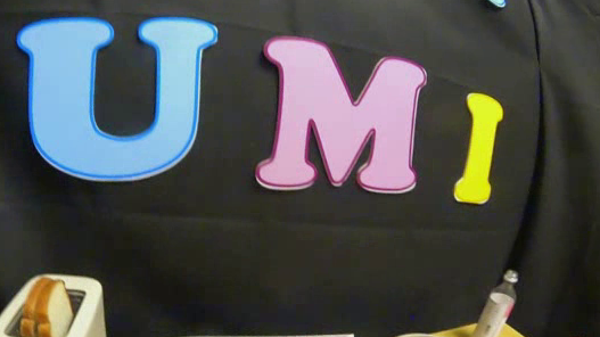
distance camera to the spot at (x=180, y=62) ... 551 millimeters.
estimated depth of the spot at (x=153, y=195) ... 547 millimeters.
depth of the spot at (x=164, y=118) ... 546 millimeters.
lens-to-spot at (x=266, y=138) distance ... 624 millimeters.
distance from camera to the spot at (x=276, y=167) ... 635 millimeters.
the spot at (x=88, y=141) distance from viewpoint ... 492 millimeters.
